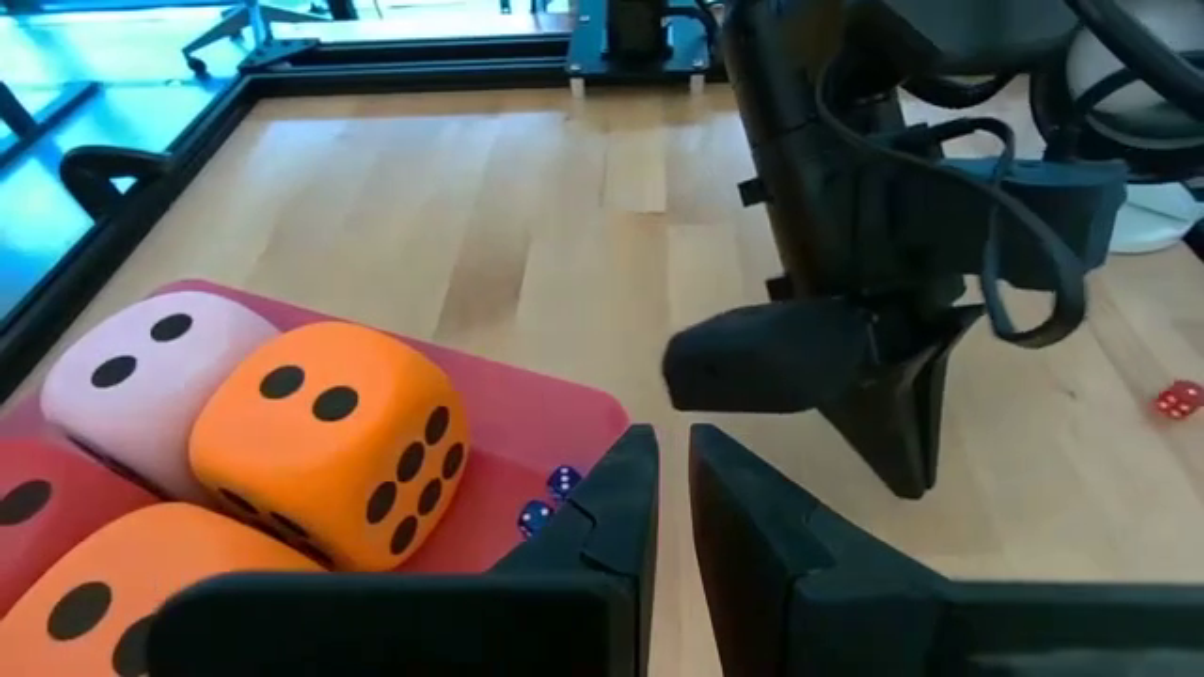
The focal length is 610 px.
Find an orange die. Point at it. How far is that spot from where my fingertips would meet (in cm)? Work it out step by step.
Where the fingertips would meet: at (663, 451), depth ≈ 11.0 cm
Orange die: at (328, 450), depth ≈ 21.0 cm
Ahead = object depth - fingertip depth = 21.0 - 11.0 = 10.0 cm
Right of the fingertips ≈ -10.7 cm
Down from the fingertips ≈ 1.8 cm
Total distance = √(ahead² + right² + down²) = √(10.0² + (-10.7)² + 1.8²) = 14.8 cm
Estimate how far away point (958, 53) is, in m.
0.169
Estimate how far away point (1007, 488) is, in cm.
28.1
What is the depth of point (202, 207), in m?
0.456
